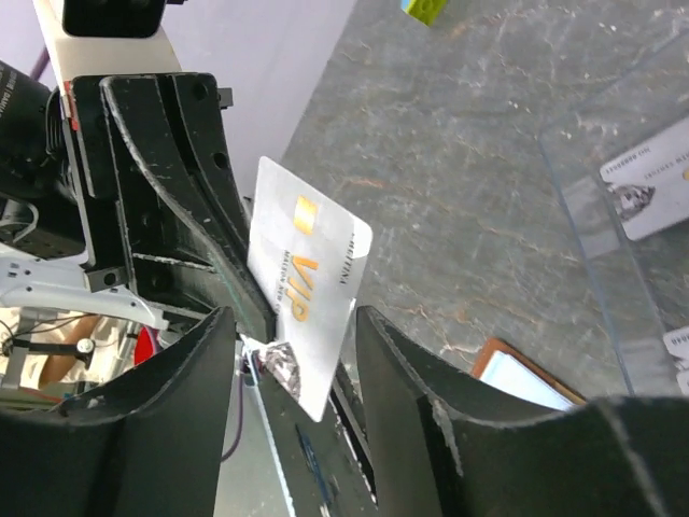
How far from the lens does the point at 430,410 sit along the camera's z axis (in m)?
0.069

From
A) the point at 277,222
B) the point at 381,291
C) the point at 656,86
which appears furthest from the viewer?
the point at 381,291

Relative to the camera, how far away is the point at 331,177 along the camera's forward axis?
0.608m

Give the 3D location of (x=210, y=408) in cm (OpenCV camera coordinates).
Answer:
(-2.8, 3.1, 9.4)

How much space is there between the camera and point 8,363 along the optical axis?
827mm

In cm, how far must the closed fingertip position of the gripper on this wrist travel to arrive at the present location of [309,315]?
1.0

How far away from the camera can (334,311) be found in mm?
148

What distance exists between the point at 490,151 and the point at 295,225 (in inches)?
11.47

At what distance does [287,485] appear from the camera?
507 mm

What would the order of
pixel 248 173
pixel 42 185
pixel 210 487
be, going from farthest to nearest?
1. pixel 248 173
2. pixel 42 185
3. pixel 210 487

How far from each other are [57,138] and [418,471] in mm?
257

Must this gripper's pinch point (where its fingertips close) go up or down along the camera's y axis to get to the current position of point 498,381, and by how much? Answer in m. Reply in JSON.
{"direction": "down", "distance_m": 0.068}

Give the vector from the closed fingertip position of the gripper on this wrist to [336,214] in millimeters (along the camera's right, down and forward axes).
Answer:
(13, -30, -12)

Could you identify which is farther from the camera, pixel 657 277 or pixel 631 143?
pixel 631 143

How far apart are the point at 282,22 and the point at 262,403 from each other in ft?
1.847

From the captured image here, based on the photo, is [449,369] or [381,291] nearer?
[449,369]

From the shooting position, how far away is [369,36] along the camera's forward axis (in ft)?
2.027

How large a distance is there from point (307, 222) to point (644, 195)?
0.238 m

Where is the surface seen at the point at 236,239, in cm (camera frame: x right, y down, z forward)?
(-4.4, -0.8, 18.6)

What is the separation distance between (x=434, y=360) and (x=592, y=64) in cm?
32.5

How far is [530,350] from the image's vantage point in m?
0.325

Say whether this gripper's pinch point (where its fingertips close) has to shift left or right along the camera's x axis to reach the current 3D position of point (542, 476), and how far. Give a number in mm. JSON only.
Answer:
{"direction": "right", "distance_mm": 32}

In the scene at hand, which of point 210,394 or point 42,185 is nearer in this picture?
point 210,394

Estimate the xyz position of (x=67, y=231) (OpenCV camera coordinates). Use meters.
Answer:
(-0.183, -0.018, 0.290)

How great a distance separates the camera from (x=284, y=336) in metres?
0.173

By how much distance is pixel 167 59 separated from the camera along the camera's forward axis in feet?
0.683

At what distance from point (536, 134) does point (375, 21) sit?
34.6cm
